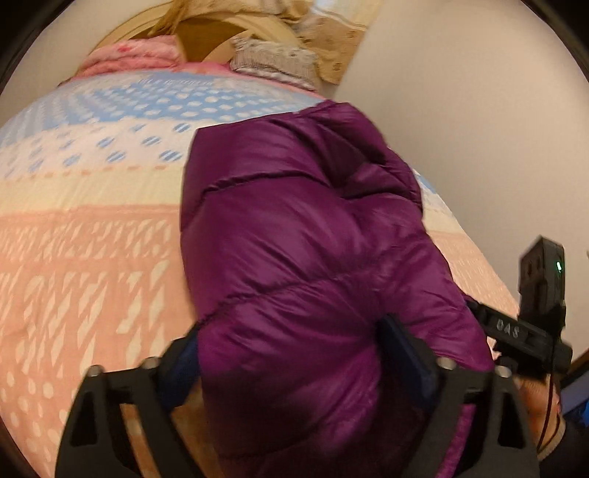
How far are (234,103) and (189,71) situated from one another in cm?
60.6

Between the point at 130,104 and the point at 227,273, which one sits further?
the point at 130,104

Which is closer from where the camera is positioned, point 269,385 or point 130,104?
point 269,385

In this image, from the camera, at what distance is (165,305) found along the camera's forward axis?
12.1 centimetres

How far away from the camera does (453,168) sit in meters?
1.16

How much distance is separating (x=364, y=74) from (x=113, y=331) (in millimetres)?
2096

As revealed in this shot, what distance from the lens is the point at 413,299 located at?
106mm

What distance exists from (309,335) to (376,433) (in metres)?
0.06

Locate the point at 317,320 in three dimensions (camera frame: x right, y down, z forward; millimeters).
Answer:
(9, 26, 87)

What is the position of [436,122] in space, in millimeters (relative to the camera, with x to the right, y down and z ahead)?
(1012, -946, 1202)

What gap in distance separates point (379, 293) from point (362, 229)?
0.115 ft

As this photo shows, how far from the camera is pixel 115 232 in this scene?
134 millimetres

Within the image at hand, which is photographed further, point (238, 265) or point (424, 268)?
point (424, 268)

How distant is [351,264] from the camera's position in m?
0.10

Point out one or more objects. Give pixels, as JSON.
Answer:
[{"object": "patterned bedspread", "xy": [92, 257]}, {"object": "pink folded blanket", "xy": [133, 57]}]

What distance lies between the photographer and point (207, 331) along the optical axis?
0.08m

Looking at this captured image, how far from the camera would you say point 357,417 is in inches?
2.96

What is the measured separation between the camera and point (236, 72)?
3.024ft
